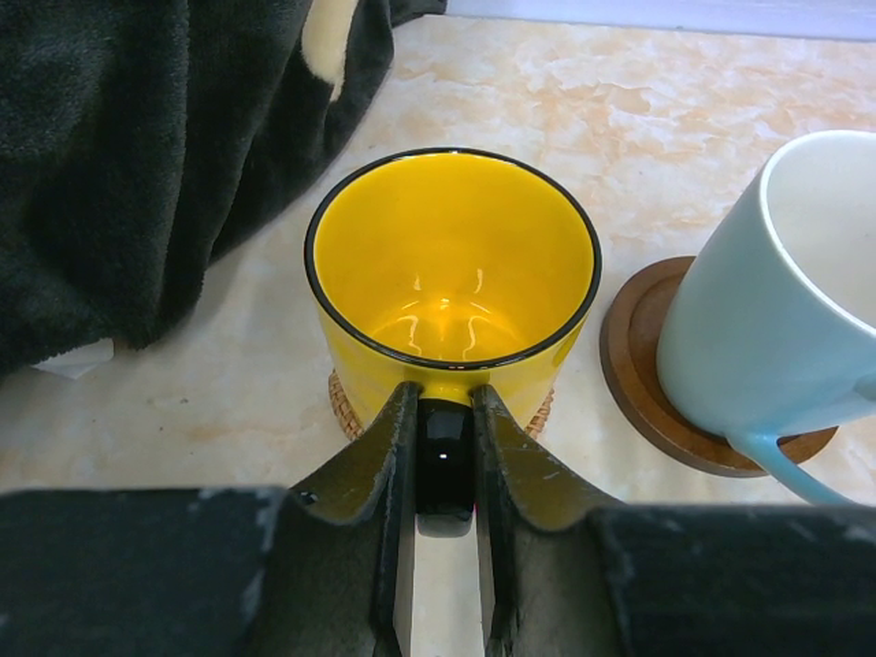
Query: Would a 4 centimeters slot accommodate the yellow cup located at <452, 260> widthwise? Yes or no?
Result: no
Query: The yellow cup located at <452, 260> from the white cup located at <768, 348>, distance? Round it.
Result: I get 11 centimeters.
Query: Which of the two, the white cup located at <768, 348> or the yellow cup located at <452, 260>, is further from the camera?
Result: That would be the yellow cup.
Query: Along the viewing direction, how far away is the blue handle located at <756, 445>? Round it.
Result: 20 centimeters.
